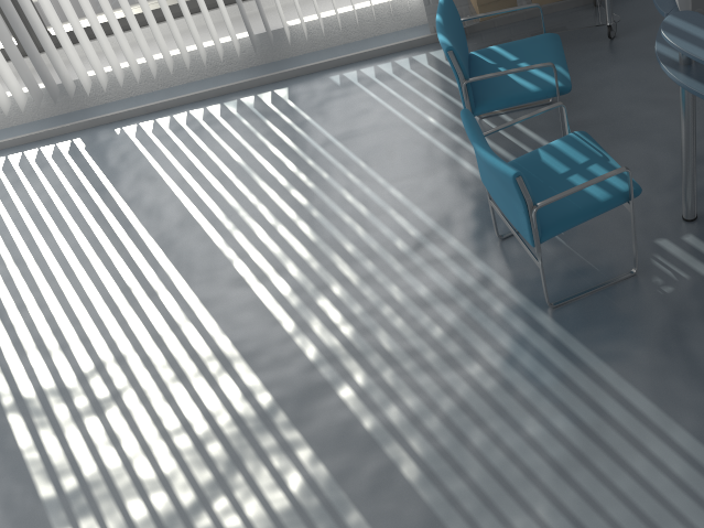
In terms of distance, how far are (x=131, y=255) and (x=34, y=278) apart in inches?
19.6

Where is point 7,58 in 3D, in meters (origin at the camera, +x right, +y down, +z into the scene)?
(-2.08, -1.23, 6.15)

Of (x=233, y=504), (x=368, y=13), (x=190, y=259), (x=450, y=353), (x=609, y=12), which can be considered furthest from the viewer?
(x=368, y=13)

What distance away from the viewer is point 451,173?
4.67 metres

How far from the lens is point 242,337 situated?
13.8 feet

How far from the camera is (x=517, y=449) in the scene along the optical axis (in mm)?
3415

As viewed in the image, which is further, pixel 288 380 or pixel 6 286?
pixel 6 286

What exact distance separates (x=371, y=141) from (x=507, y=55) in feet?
2.80

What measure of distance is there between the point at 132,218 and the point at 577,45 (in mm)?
2494

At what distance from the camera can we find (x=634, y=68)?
193 inches

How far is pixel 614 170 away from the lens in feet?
11.6

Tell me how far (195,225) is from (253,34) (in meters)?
1.42

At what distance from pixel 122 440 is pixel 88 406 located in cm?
29

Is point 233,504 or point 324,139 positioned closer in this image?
point 233,504

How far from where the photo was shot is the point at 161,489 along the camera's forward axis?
3.71 m

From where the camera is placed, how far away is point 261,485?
11.8 ft

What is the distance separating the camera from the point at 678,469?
3.19 m

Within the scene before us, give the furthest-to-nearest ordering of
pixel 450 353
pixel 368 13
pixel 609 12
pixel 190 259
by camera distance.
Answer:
pixel 368 13 → pixel 609 12 → pixel 190 259 → pixel 450 353

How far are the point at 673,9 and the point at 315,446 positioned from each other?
2.20 meters

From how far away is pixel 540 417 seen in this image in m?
3.49

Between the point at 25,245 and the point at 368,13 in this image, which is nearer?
the point at 25,245

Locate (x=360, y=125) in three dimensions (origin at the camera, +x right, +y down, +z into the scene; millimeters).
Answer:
(49, -724, 5164)

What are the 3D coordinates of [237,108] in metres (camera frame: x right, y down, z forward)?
(-0.64, -0.87, 5.59)
